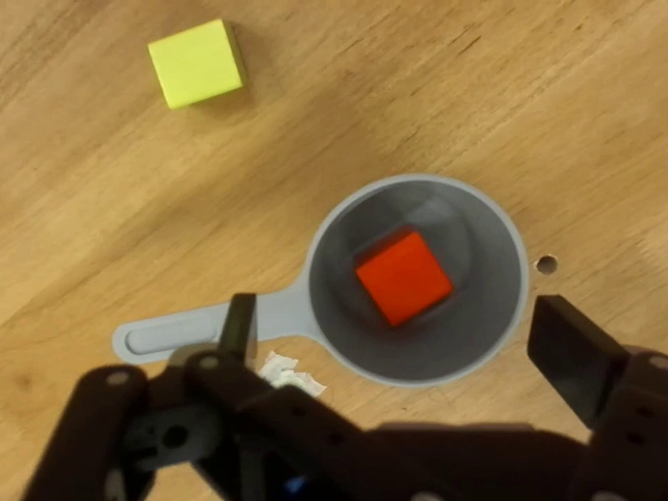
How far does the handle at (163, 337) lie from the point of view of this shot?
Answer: The handle at (163, 337) has a depth from the camera of 8.2 in.
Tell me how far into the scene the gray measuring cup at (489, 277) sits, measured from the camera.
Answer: The camera sees the gray measuring cup at (489, 277) at a depth of 9.0 in.
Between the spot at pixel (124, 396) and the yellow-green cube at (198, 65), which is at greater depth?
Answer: Depth comparison of the spot at pixel (124, 396) and the yellow-green cube at (198, 65): the farther is the yellow-green cube at (198, 65).
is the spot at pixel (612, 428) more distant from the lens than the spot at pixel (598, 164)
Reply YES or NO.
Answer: NO
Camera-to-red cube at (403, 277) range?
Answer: The estimated depth of the red cube at (403, 277) from the camera is 9.1 in.
